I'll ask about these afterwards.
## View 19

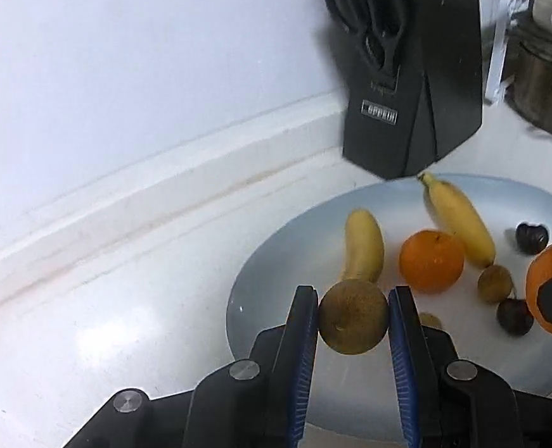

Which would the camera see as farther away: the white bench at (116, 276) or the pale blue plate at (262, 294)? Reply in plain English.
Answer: Ranking the white bench at (116, 276) and the pale blue plate at (262, 294) by depth, the farther comes out as the white bench.
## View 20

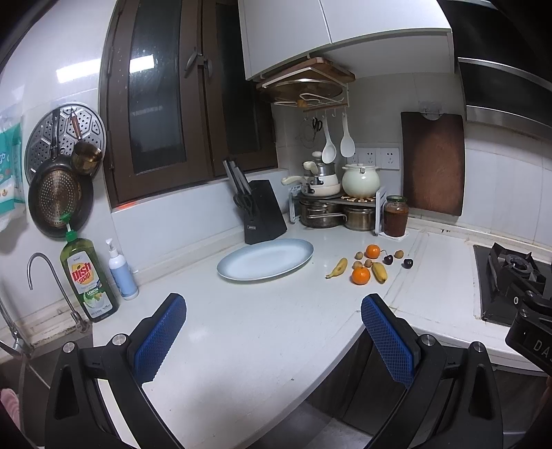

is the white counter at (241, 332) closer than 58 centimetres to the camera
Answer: Yep
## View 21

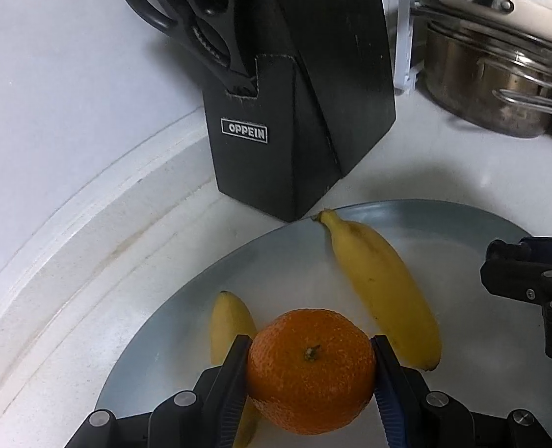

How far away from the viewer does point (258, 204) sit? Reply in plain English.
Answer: From the lens, point (258, 204) is about 22.9 centimetres away.
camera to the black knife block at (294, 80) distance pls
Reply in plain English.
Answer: The depth at the black knife block at (294, 80) is 14.8 centimetres.
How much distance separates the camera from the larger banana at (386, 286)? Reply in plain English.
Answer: The larger banana at (386, 286) is at a depth of 13.9 centimetres.
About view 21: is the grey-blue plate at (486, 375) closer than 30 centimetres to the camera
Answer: Yep
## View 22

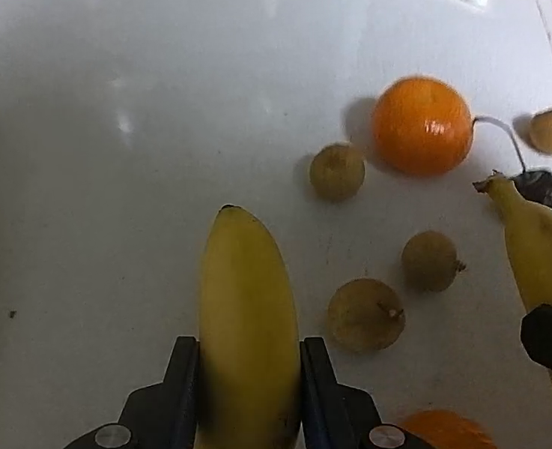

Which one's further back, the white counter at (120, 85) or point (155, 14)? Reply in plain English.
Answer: Between the white counter at (120, 85) and point (155, 14), the greater distance from the camera belongs to point (155, 14).
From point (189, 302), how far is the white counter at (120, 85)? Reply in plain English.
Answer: The distance from point (189, 302) to the white counter at (120, 85) is 12.8 centimetres.
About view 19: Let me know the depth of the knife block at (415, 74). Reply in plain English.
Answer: The z-distance from the camera to the knife block at (415, 74) is 30.4 centimetres.
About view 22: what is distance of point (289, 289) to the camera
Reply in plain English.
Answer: Point (289, 289) has a depth from the camera of 12.1 centimetres.
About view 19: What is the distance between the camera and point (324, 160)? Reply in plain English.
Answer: The range from the camera to point (324, 160) is 42.2 centimetres.
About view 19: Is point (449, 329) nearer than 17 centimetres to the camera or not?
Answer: Nope
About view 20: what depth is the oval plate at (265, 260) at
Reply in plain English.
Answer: The estimated depth of the oval plate at (265, 260) from the camera is 67.0 centimetres.
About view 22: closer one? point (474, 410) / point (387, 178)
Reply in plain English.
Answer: For point (474, 410) versus point (387, 178), closer to the camera is point (474, 410).
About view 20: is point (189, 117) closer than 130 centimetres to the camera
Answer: Yep
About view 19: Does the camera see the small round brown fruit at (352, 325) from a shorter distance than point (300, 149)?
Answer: Yep
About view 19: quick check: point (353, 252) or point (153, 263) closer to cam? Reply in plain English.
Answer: Point (353, 252) and point (153, 263) differ in depth, and the closer of them is point (353, 252).
